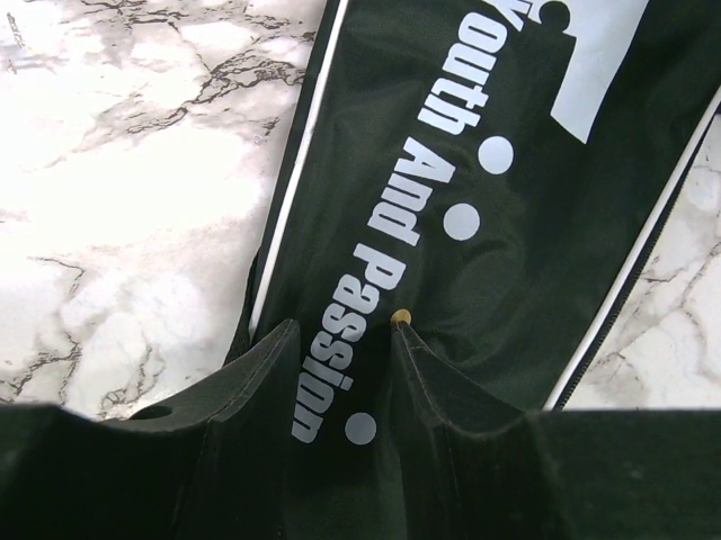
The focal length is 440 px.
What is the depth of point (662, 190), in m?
0.174
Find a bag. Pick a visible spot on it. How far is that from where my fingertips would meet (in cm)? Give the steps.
Where the fingertips would meet: pixel (344, 331), depth ≈ 14.9 cm
Bag: pixel (489, 152), depth ≈ 15.6 cm
Forward = object depth - fingertip depth = 15.6 - 14.9 = 0.7 cm
Right of the fingertips ≈ 5.1 cm
Down from the fingertips ≈ -6.2 cm
Distance = √(forward² + right² + down²) = √(0.7² + 5.1² + (-6.2)²) = 8.1 cm
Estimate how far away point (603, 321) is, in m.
0.172
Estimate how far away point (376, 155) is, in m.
0.153
